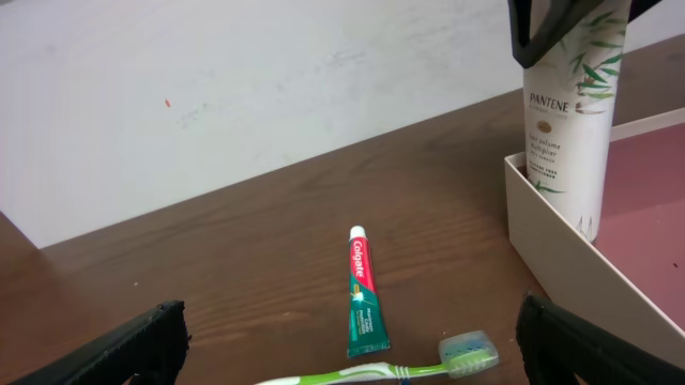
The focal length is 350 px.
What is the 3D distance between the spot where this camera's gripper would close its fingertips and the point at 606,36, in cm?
19.9

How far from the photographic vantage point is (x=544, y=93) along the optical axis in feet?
0.728

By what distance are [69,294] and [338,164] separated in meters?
0.430

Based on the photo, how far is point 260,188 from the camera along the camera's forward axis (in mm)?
583

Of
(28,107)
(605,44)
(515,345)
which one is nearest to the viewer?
(605,44)

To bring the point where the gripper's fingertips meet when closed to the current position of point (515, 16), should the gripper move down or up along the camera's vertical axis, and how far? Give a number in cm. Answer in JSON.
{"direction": "up", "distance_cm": 13.2}

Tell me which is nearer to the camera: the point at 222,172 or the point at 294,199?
the point at 294,199

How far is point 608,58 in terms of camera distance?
0.605 feet

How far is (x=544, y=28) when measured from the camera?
0.176 metres

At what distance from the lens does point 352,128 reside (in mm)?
610

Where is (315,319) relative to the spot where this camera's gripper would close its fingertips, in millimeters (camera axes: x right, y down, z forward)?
(-27, 82, 223)

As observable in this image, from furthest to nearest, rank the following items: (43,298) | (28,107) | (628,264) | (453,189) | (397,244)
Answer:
(28,107) → (43,298) → (453,189) → (397,244) → (628,264)

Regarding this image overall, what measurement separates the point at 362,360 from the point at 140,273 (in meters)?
0.358

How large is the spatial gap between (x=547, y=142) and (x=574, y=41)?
0.066 m

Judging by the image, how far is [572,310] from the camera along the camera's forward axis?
0.780ft

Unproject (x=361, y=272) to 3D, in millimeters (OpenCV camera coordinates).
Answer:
(15, 73, 323)

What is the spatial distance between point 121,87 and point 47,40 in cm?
10.4

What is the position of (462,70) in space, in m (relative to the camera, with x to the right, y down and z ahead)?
(0.198, -0.208, 0.583)

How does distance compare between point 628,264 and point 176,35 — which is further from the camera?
point 176,35

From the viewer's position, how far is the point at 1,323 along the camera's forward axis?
465mm

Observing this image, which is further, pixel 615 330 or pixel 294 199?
pixel 294 199

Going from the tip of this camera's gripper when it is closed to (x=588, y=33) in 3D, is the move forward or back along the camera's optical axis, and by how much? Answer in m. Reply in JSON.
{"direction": "forward", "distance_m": 0.090}

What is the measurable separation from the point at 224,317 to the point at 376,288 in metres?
0.162

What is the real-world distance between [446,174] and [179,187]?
464 millimetres

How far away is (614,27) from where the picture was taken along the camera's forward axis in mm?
177

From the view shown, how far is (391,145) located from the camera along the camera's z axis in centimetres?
57.5

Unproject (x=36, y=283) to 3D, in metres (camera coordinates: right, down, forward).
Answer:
(-0.477, 0.140, 0.532)
